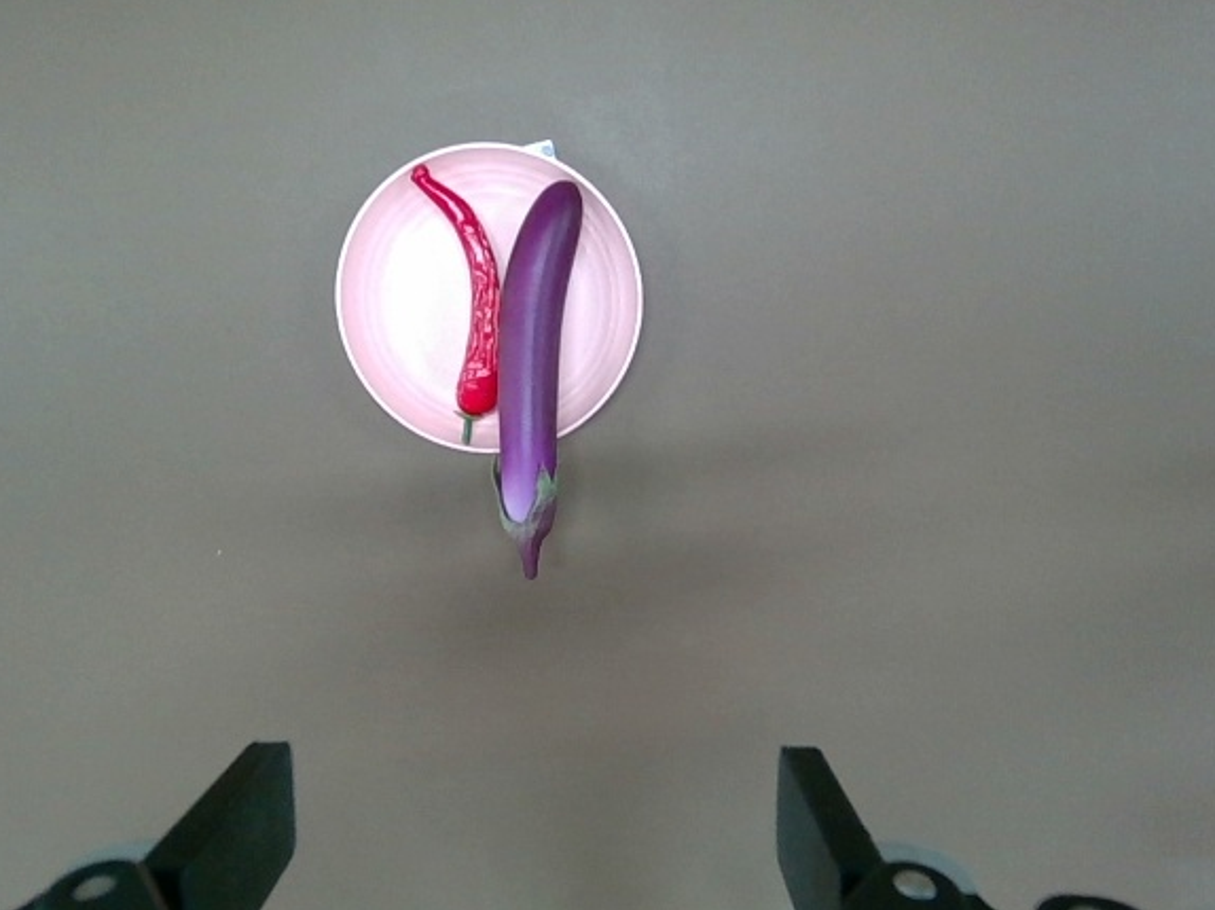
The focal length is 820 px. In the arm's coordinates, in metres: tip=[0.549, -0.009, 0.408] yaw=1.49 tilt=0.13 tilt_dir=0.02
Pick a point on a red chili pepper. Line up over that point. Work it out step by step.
Red chili pepper: at (479, 381)
Spot straight below the gripper: (566, 419)
Gap right in the image ≈ -0.056 m
Gap up in the image ≈ 0.028 m
Image right, in the arm's axes = (cos(yaw), sin(yaw)) = (cos(1.49), sin(1.49)) = (0.081, 0.997)
Image up, in the arm's axes = (-sin(yaw), cos(yaw)) = (-0.997, 0.081)
Move = gap right · image right + gap up · image up = -0.056 · (0.081, 0.997) + 0.028 · (-0.997, 0.081) = (-0.032, -0.054) m
Goal = tip + move = (0.549, -0.009) + (-0.032, -0.054) = (0.517, -0.063) m
Length of the move = √((-0.032)² + (-0.054)²) = 0.063 m
Lined up before moving (within 0.02 m)? 0.063 ≥ 0.02, so no
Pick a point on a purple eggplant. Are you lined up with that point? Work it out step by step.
Purple eggplant: at (549, 233)
Spot straight below the gripper: (566, 419)
Gap right in the image ≈ -0.007 m
Gap up in the image ≈ 0.120 m
Image right, in the arm's axes = (cos(yaw), sin(yaw)) = (cos(1.49), sin(1.49)) = (0.081, 0.997)
Image up, in the arm's axes = (-sin(yaw), cos(yaw)) = (-0.997, 0.081)
Move = gap right · image right + gap up · image up = -0.007 · (0.081, 0.997) + 0.120 · (-0.997, 0.081) = (-0.120, 0.003) m
Goal = tip + move = (0.549, -0.009) + (-0.120, 0.003) = (0.429, -0.006) m
Length of the move = √((-0.120)² + 0.003²) = 0.120 m
Lined up (within 0.02 m)? 0.120 ≥ 0.02, so no
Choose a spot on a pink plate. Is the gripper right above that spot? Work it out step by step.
Pink plate: at (403, 284)
Spot straight below the gripper: (566, 419)
Gap right in the image ≈ -0.106 m
Gap up in the image ≈ 0.092 m
Image right, in the arm's axes = (cos(yaw), sin(yaw)) = (cos(1.49), sin(1.49)) = (0.081, 0.997)
Image up, in the arm's axes = (-sin(yaw), cos(yaw)) = (-0.997, 0.081)
Move = gap right · image right + gap up · image up = -0.106 · (0.081, 0.997) + 0.092 · (-0.997, 0.081) = (-0.100, -0.098) m
Goal = tip + move = (0.549, -0.009) + (-0.100, -0.098) = (0.449, -0.107) m
Length of the move = √((-0.100)² + (-0.098)²) = 0.140 m
Lined up (within 0.02 m)? 0.140 ≥ 0.02, so no
